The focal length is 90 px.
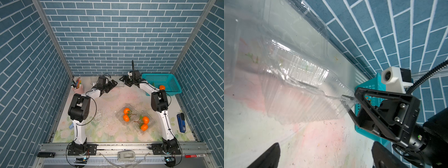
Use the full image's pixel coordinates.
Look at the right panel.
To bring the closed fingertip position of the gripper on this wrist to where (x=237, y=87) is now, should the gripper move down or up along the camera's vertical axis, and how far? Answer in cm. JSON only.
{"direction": "up", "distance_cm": 5.2}

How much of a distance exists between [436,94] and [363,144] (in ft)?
1.60

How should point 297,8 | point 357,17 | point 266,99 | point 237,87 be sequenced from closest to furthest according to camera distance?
point 237,87
point 266,99
point 297,8
point 357,17

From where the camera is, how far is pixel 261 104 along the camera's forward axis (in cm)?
14.2

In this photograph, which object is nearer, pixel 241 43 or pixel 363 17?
pixel 241 43

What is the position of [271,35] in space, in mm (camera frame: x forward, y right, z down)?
(172, -123, -87)

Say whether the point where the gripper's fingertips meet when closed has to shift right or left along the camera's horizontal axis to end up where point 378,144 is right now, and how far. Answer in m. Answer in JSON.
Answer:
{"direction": "right", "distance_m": 0.048}

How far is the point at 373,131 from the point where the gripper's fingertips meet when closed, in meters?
0.11

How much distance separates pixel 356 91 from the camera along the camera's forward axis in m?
0.17

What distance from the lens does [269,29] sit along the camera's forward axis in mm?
170

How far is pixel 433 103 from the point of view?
0.58m

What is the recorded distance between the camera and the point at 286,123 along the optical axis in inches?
6.74

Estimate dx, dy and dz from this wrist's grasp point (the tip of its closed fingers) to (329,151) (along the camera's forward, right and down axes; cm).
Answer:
(17.3, -0.8, 12.9)

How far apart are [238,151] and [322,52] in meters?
0.27

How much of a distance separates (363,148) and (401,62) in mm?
441

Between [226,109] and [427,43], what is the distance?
0.57 meters

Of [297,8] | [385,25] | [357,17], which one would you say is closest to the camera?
[297,8]

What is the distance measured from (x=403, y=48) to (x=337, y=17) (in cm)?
29.4

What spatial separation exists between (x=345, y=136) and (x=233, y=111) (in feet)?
1.06

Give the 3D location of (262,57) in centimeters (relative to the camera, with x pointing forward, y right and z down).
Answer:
(15.3, -12.8, -4.3)

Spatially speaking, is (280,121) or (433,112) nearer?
(280,121)

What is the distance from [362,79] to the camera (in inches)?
22.04

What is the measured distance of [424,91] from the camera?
613mm

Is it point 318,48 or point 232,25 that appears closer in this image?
point 232,25

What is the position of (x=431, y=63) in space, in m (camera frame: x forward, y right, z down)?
(0.514, 0.458, -0.090)

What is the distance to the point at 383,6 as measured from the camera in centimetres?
25.9

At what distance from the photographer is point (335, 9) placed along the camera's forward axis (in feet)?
0.86
